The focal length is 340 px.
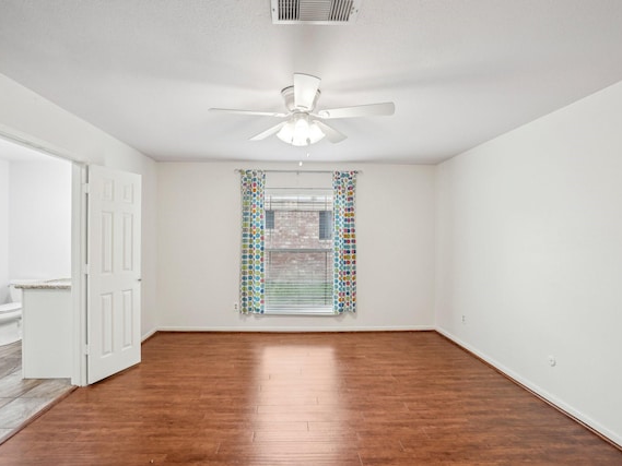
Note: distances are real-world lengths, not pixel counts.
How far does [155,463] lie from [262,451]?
2.17 ft

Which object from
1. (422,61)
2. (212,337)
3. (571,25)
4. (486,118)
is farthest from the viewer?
(212,337)

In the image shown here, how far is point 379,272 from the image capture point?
4957mm

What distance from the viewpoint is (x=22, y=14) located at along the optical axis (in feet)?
5.11

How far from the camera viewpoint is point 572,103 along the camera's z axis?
2.68 m

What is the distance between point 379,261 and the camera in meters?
4.96

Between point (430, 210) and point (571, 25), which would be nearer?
point (571, 25)

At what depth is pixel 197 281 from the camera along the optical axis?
480 cm

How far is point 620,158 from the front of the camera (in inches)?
91.3

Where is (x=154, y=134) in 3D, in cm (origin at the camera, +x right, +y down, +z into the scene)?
(-163, -103, 348)

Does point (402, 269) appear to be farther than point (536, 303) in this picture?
Yes

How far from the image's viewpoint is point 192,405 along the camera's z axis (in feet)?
9.04

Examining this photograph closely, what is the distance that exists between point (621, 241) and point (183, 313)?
4.77 meters

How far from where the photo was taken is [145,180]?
14.6ft

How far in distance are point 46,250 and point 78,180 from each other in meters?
2.55

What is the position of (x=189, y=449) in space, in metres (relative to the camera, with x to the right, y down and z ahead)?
(-0.80, 1.43, 2.20)

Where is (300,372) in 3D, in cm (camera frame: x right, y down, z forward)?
(-11, 143, 343)

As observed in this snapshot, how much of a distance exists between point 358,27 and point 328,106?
3.43 ft

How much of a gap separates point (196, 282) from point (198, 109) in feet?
9.07

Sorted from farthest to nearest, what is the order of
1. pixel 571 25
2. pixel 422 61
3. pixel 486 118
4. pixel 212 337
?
pixel 212 337, pixel 486 118, pixel 422 61, pixel 571 25

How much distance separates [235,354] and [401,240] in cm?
279

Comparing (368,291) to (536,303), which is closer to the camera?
(536,303)

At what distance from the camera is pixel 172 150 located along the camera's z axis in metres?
4.10
